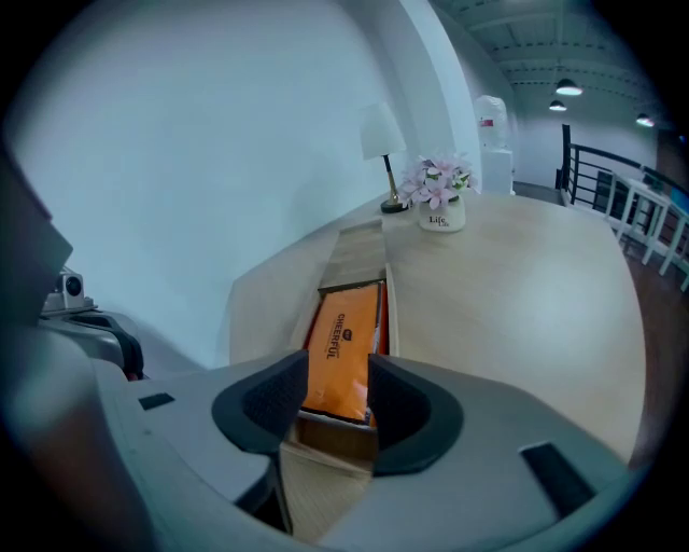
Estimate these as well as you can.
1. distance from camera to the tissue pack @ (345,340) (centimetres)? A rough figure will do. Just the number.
16
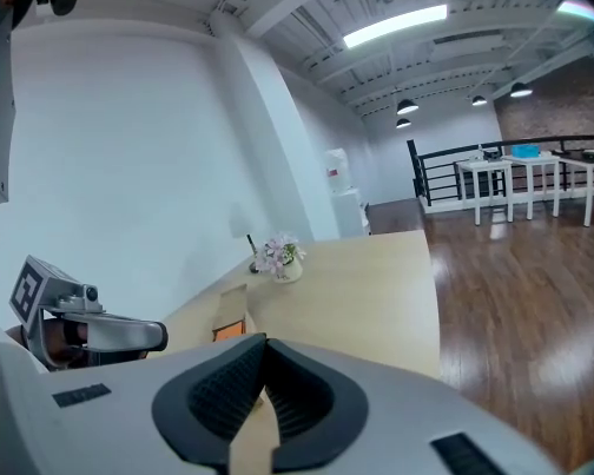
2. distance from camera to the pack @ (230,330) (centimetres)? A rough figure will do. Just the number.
40
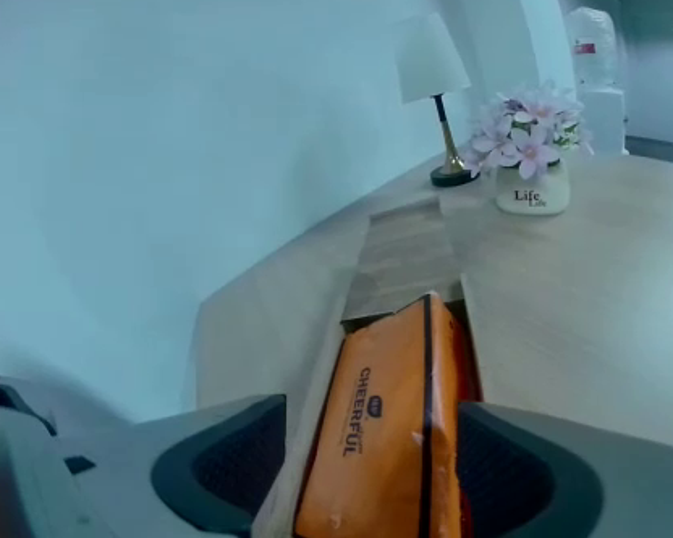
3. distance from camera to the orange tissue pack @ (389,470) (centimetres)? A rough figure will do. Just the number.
9
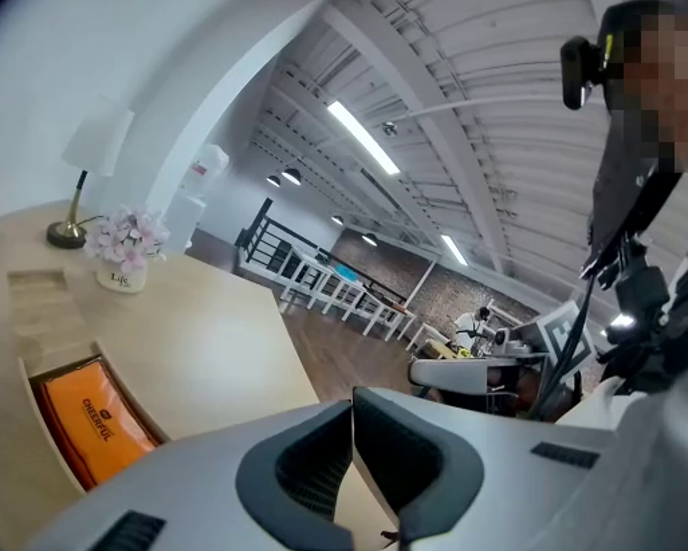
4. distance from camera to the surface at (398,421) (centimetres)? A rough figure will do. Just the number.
7
